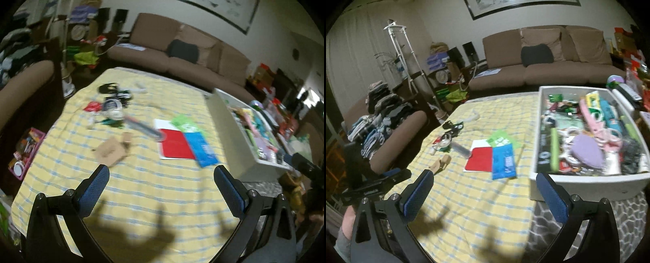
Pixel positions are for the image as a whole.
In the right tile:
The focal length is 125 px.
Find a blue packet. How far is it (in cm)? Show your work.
Position in the image: (504, 161)
Endpoints: (492, 162), (514, 160)
Size in the image = √((514 − 492)² + (162 − 160)²) = 22 px
Real size ≈ 6.4 cm
Depth = focal length × real size ÷ size in the image = 125 × 6.4 ÷ 22 = 36.4 cm
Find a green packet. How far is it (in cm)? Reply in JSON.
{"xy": [500, 140], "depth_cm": 42.0}
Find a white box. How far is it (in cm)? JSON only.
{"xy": [587, 182], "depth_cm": 13.5}
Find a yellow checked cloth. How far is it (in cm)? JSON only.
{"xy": [471, 202], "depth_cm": 28.3}
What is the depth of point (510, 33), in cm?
121.6
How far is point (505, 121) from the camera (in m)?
0.504
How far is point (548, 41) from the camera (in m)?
1.012
